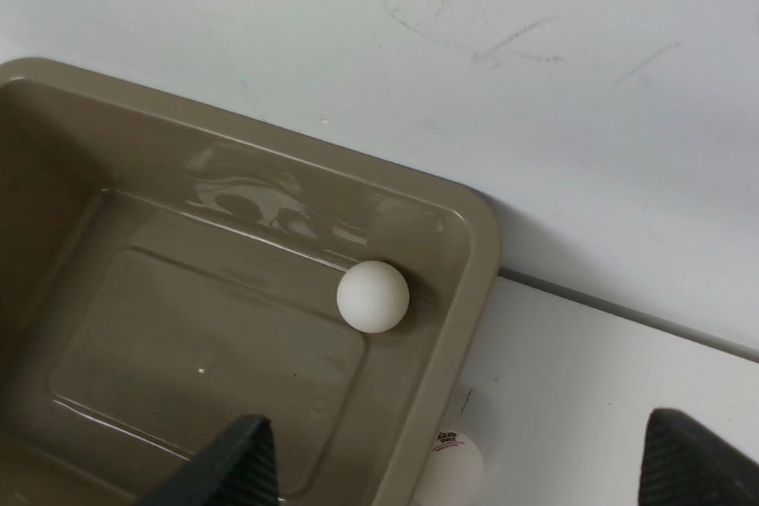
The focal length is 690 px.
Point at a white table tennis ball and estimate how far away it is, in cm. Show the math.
Location: (373, 288)
Endpoints: (347, 271), (398, 322)
Size in pixels = √((398 − 347)² + (322 − 271)²) = 72 px
Actual size ≈ 4.0 cm
Depth = focal length × actual size / size in pixels = 690 × 4.0 / 72 = 38.3 cm
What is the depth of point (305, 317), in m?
0.40
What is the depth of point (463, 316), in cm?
29.8
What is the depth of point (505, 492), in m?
0.36
